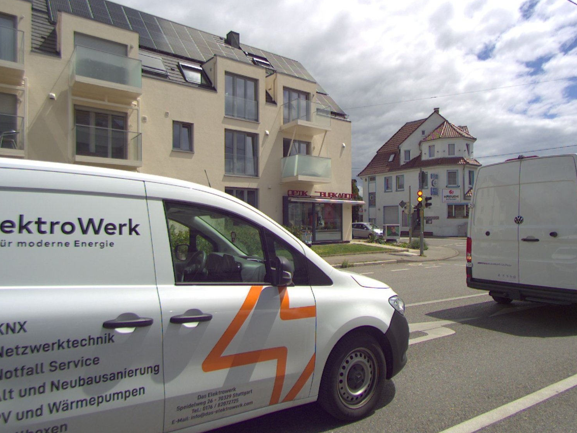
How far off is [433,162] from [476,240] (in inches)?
1463

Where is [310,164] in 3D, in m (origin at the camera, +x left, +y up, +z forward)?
(-1.14, 2.66, 20.23)

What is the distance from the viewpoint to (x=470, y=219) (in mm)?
6964

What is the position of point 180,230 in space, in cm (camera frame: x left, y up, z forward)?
(65, -8, 228)

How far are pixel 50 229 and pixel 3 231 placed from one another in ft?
0.65

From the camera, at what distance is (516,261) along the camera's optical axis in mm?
6229

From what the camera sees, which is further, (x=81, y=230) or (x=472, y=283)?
(x=472, y=283)

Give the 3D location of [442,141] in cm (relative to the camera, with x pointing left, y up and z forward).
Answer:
(-1658, 778, 4168)

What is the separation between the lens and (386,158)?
47252 millimetres

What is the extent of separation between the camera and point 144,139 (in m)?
16.3

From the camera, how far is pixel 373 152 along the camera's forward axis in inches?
1950

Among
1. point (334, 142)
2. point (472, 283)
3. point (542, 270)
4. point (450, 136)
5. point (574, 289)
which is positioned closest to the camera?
point (574, 289)

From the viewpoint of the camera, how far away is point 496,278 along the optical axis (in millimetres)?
6530

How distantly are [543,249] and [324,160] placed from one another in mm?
15497

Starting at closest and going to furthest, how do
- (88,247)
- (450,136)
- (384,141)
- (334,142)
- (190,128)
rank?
(88,247) < (190,128) < (334,142) < (450,136) < (384,141)

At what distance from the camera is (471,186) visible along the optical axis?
695 centimetres

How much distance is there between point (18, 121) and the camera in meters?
13.5

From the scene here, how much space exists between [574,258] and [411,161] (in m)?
40.0

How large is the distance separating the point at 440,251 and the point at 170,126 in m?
14.8

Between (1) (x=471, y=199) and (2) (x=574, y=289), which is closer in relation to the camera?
(2) (x=574, y=289)

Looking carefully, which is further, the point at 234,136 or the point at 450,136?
the point at 450,136

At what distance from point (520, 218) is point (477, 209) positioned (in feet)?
2.49

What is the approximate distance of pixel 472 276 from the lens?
22.6ft
